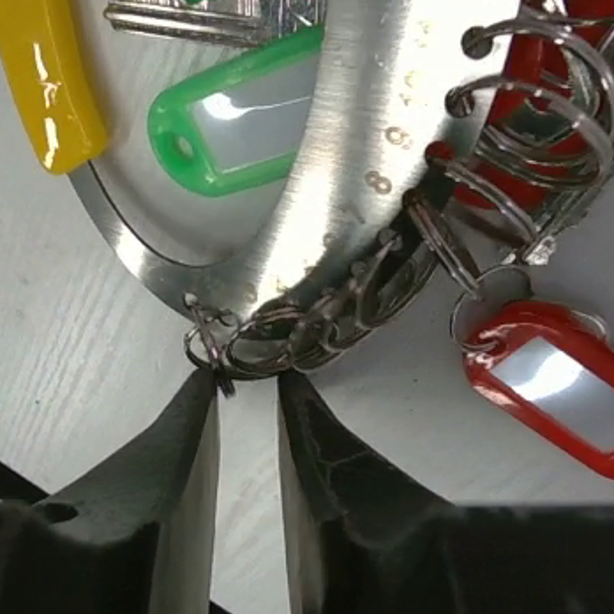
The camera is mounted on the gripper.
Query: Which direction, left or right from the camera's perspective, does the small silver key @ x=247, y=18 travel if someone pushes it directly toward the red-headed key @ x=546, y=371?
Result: right
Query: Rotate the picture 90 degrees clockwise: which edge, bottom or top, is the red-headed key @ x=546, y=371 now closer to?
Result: bottom
